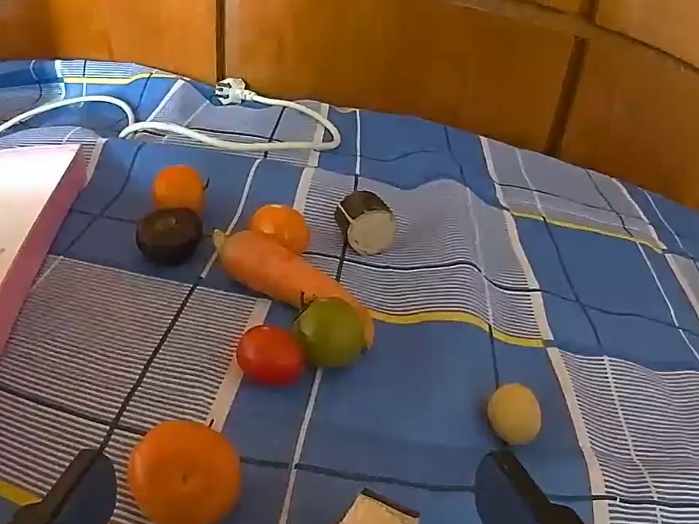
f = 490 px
In a left-right mirrored copy of this photo, which side shows the orange @ 183,471, right or left? -> Right
If the gripper always grabs whichever remaining object is closest to the camera, would it grab the orange @ 183,471 later than the carrot? -> No
